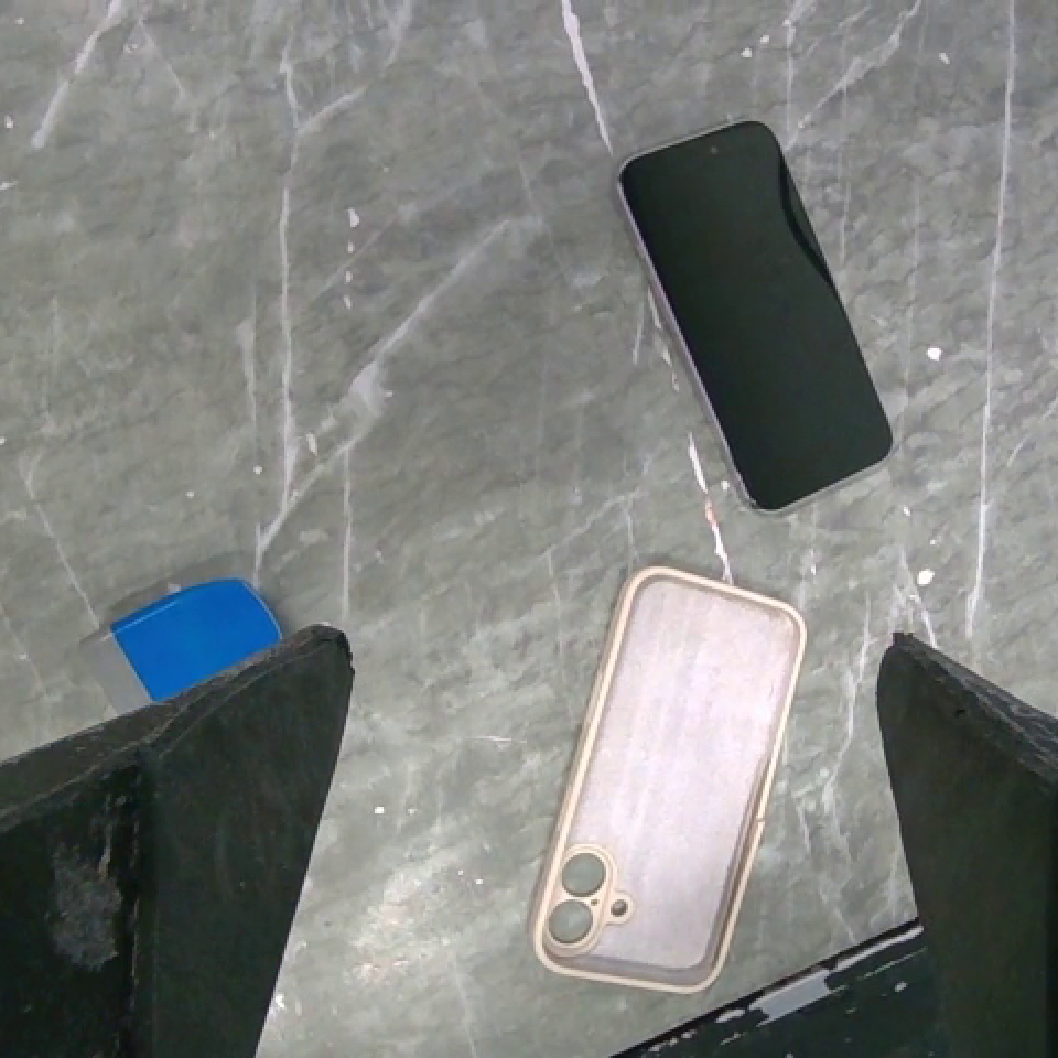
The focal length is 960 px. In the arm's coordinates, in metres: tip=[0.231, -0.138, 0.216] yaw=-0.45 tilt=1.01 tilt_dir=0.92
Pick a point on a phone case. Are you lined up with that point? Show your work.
Phone case: at (706, 644)
Going straight down, the gripper lands at: (462, 630)
Gap right in the image ≈ 0.093 m
Gap up in the image ≈ -0.004 m
Image right, in the arm's axes = (cos(yaw), sin(yaw)) = (cos(-0.45), sin(-0.45)) = (0.900, -0.435)
Image up, in the arm's axes = (-sin(yaw), cos(yaw)) = (0.435, 0.900)
Move = gap right × image right + gap up × image up = 0.093 × (0.900, -0.435) + (-0.004) × (0.435, 0.900) = (0.082, -0.044) m
Target = tip + move = (0.231, -0.138) + (0.082, -0.044) = (0.313, -0.182) m
Distance to move = √(0.082² + (-0.044)²) = 0.093 m
Lined up (within 0.02 m)? 0.093 ≥ 0.02, so no
